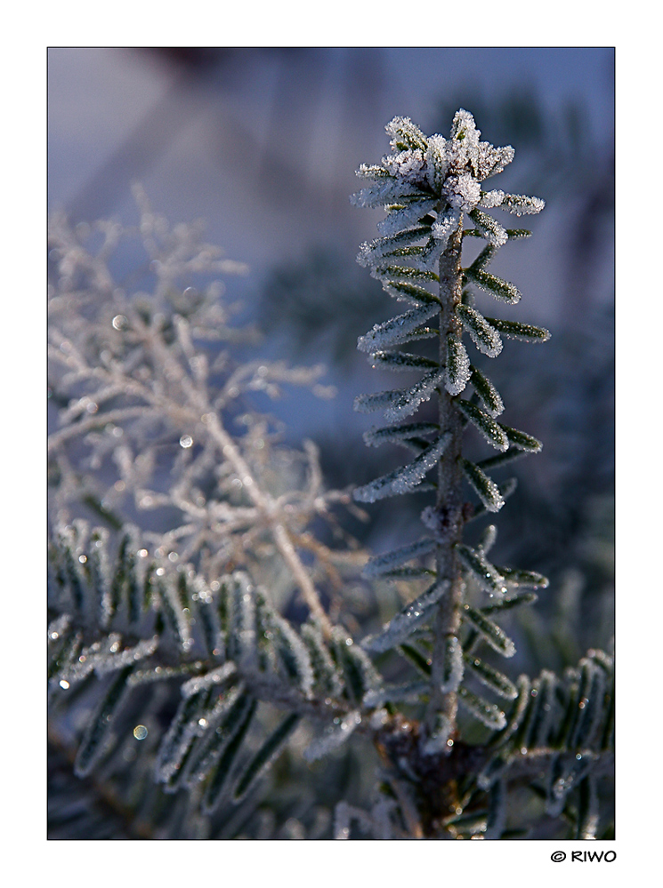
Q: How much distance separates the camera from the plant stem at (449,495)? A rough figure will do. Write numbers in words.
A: Nineteen centimetres
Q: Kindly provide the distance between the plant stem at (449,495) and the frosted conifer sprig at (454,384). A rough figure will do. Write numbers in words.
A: Three centimetres
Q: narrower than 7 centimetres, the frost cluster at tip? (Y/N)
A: Y
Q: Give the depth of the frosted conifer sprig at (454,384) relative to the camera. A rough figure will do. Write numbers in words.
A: Seventeen centimetres
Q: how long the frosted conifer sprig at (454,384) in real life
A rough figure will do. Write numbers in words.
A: Twelve centimetres
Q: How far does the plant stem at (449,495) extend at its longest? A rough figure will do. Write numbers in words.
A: Eleven centimetres
